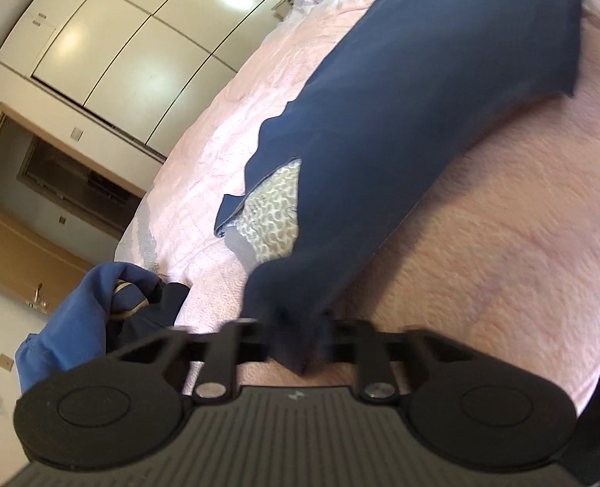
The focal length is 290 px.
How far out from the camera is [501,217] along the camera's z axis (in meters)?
0.098

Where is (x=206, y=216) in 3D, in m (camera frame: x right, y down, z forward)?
(-0.158, -0.046, 0.467)

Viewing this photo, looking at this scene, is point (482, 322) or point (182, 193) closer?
point (482, 322)

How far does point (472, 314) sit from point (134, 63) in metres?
2.373

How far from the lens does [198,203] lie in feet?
1.774

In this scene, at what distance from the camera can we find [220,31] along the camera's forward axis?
171.0cm

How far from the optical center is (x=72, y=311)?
0.245 metres

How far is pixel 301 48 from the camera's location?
0.595 m

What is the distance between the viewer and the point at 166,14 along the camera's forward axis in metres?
1.471

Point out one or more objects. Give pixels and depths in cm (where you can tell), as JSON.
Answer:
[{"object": "navy garment", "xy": [398, 118]}, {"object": "bed", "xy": [495, 242], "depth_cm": 9.6}]

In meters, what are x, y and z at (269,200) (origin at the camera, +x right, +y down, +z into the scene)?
(-0.026, -0.037, 0.243)

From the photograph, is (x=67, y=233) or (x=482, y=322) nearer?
(x=482, y=322)

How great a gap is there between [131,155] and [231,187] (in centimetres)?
189.2

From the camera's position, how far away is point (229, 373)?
6.8 centimetres

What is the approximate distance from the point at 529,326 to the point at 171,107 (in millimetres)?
2296

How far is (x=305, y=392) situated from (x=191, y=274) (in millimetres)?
358

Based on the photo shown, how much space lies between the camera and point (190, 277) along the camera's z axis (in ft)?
1.257
